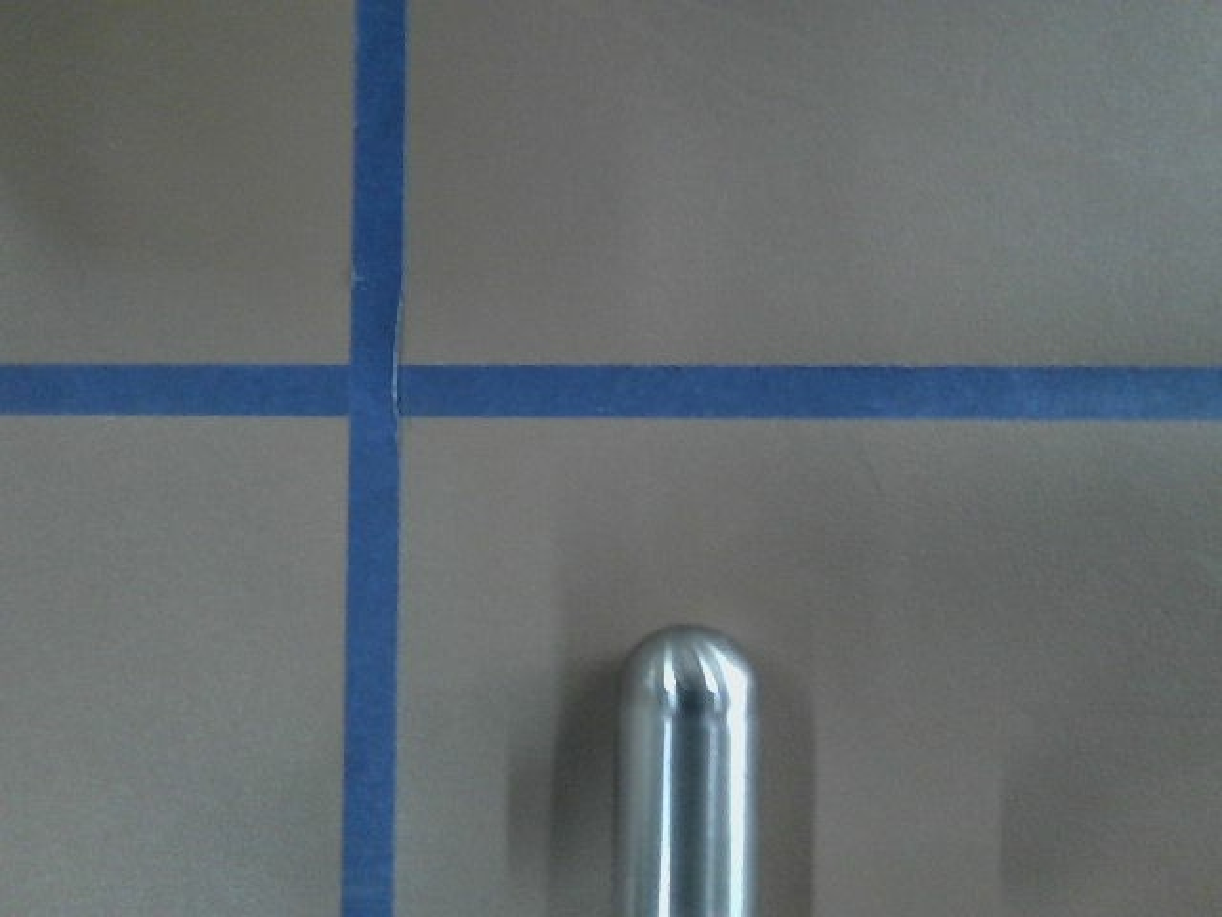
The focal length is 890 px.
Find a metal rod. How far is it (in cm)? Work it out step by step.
Pixel: (684, 807)
Opposite edges: (619, 771), (755, 771)
Size in the image = 755 − 619 = 136 px
Physical size ≈ 2.3 cm
Distance from the camera = focal length × physical size / size in the image = 890 × 2.3 / 136 = 15.1 cm
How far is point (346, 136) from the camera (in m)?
0.168
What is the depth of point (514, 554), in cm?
16.4
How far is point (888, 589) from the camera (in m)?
0.160
